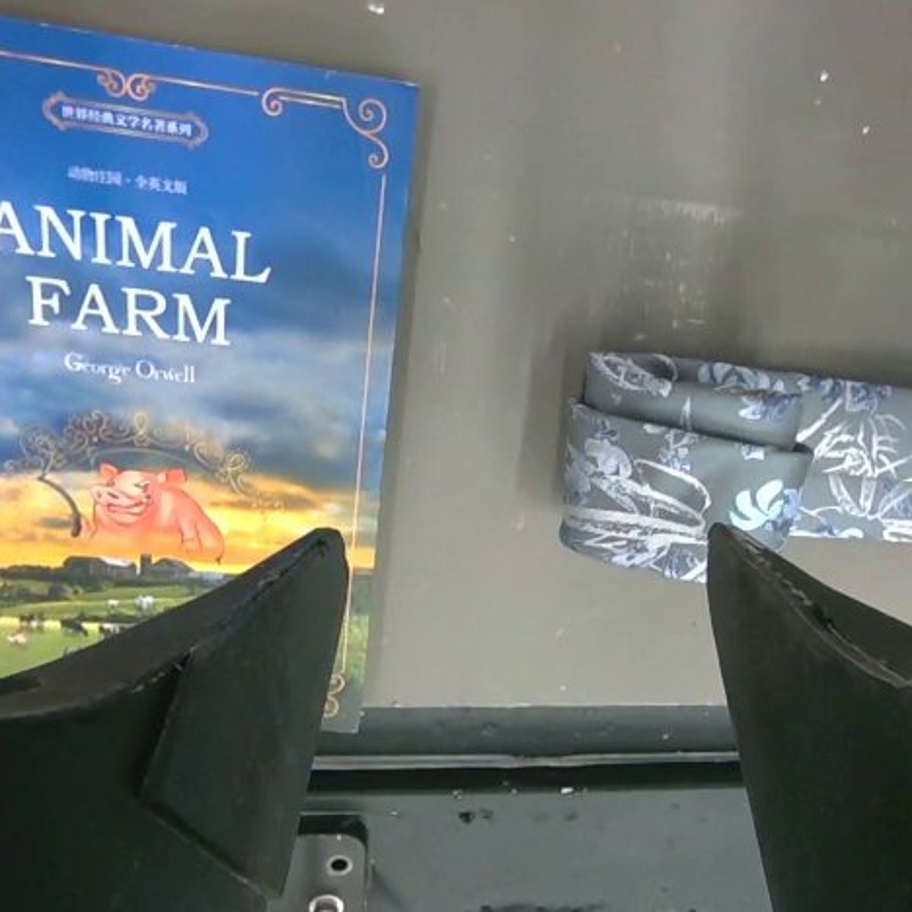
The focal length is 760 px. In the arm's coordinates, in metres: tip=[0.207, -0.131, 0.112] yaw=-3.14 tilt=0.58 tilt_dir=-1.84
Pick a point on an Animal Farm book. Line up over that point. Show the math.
Animal Farm book: pixel (147, 234)
Going straight down, the gripper lands at: (474, 408)
Gap right in the picture ≈ -0.088 m
Gap up in the picture ≈ 0.056 m
Picture right, in the arm's axes = (cos(yaw), sin(yaw)) = (cos(-3.14), sin(-3.14)) = (-1.000, -0.002)
Picture up, in the arm's axes = (-sin(yaw), cos(yaw)) = (0.002, -1.000)
Move = gap right × picture right + gap up × picture up = -0.088 × (-1.000, -0.002) + 0.056 × (0.002, -1.000) = (0.088, -0.056) m
Target = tip + move = (0.207, -0.131) + (0.088, -0.056) = (0.295, -0.187) m
Length of the move = √(0.088² + (-0.056)²) = 0.104 m
Already lined up (within 0.02 m)? 0.104 ≥ 0.02, so no
